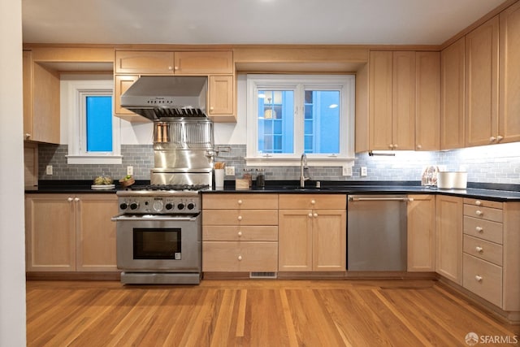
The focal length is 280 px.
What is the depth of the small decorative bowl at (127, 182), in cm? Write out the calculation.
Opposite edges: (119, 183), (135, 180)
True span: about 18.3 cm
Span in the image = sqrt((135 - 119)^2 + (183 - 180)^2) = 16 px
Depth = focal length * true span / span in the image = 280 * 18.3 / 16 = 320.2 cm
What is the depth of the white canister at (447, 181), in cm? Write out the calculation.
Opposite edges: (437, 180), (454, 180)
True span: about 18.2 cm
Span in the image = 454 - 437 = 17 px
Depth = focal length * true span / span in the image = 280 * 18.2 / 17 = 299.8 cm
